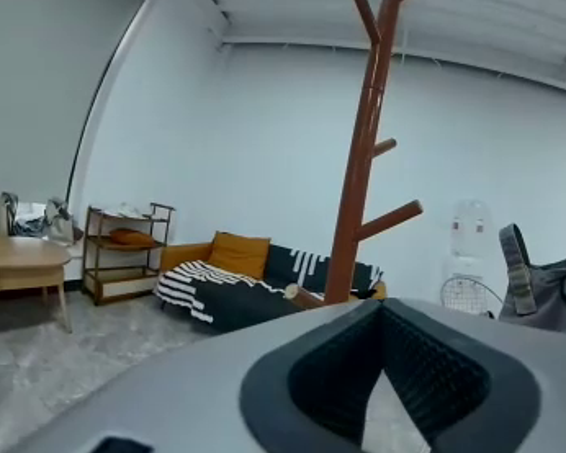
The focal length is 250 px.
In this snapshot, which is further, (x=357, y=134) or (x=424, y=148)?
(x=424, y=148)

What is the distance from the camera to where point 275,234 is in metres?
2.308

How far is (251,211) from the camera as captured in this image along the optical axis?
94.27 inches

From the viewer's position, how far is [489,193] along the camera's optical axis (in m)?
1.557

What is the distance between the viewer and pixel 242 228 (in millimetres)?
2426

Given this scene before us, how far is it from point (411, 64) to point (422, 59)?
0.136 meters

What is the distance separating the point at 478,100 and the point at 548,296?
238.5 cm

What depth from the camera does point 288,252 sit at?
2.224m

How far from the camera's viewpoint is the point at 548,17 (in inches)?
27.24

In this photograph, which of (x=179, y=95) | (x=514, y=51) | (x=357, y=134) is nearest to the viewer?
(x=357, y=134)

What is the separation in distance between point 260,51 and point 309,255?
2.233 metres

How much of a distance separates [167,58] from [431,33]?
2.500m

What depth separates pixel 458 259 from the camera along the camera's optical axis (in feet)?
5.144

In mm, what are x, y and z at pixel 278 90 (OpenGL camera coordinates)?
(-110, 1338, -2318)

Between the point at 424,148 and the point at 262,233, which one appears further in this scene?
the point at 262,233

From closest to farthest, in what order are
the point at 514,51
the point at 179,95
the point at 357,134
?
1. the point at 357,134
2. the point at 514,51
3. the point at 179,95

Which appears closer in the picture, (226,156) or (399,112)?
(399,112)

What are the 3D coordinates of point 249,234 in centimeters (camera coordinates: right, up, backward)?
(-30.7, -7.6, -240.3)

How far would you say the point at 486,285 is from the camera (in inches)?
58.73

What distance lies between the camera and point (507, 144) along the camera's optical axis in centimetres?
146.1

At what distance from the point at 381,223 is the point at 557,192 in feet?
8.113

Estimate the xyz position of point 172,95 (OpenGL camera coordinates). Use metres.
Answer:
(-1.160, 1.208, -2.314)

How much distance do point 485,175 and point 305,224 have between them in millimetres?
1651
